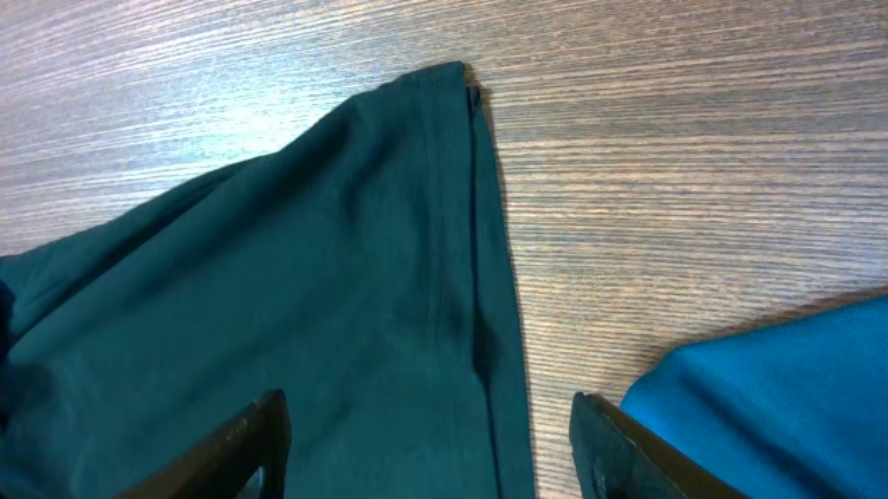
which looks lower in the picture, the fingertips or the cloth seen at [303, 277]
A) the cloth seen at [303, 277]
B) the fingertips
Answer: B)
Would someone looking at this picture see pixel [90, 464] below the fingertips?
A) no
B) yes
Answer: B)
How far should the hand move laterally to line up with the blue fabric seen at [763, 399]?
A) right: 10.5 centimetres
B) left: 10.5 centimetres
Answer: A)
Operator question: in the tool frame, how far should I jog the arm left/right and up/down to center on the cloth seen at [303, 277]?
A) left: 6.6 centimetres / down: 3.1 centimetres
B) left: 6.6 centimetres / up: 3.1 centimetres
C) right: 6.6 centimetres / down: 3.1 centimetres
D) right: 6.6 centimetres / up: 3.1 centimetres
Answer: A)
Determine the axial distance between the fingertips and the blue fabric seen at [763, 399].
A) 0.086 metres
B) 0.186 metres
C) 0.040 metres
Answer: C)
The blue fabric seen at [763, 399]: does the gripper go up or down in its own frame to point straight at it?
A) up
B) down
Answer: B)
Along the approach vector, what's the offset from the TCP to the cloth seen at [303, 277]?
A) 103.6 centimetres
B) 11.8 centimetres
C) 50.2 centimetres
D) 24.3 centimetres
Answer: B)
